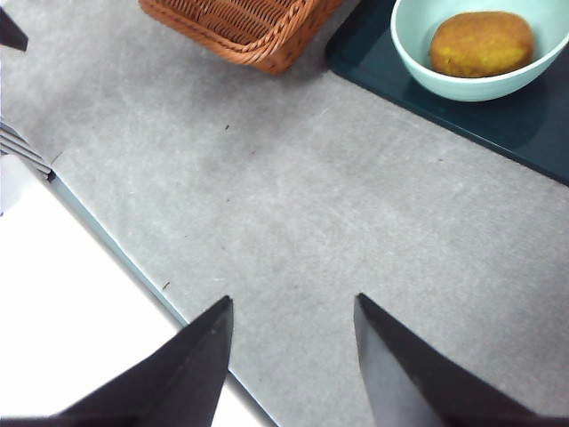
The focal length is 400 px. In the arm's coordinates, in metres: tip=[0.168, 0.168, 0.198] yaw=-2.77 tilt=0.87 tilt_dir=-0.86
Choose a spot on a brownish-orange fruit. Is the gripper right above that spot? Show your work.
Brownish-orange fruit: at (480, 43)
Where the gripper would land: (384, 358)
Error right in the picture ~ 0.092 m
Error up in the picture ~ 0.200 m
Picture right, in the arm's axes = (cos(yaw), sin(yaw)) = (cos(-2.77), sin(-2.77)) = (-0.932, -0.363)
Picture up, in the arm's axes = (-sin(yaw), cos(yaw)) = (0.363, -0.932)
Move = error right * picture right + error up * picture up = 0.092 * (-0.932, -0.363) + 0.200 * (0.363, -0.932) = (-0.013, -0.220) m
New position = tip + move = (0.168, 0.168) + (-0.013, -0.220) = (0.155, -0.052) m
Distance to move = sqrt((-0.013)**2 + (-0.220)**2) = 0.220 m
Lined up (within 0.02 m)? 0.220 >= 0.02, so no
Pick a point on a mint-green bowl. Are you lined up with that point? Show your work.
Mint-green bowl: at (411, 40)
Where the gripper would land: (384, 358)
Error right in the picture ~ 0.047 m
Error up in the picture ~ 0.228 m
Picture right, in the arm's axes = (cos(yaw), sin(yaw)) = (cos(-2.77), sin(-2.77)) = (-0.932, -0.363)
Picture up, in the arm's axes = (-sin(yaw), cos(yaw)) = (0.363, -0.932)
Move = error right * picture right + error up * picture up = 0.047 * (-0.932, -0.363) + 0.228 * (0.363, -0.932) = (0.039, -0.230) m
New position = tip + move = (0.168, 0.168) + (0.039, -0.230) = (0.207, -0.062) m
Distance to move = sqrt(0.039**2 + (-0.230)**2) = 0.233 m
Lined up (within 0.02 m)? 0.233 >= 0.02, so no
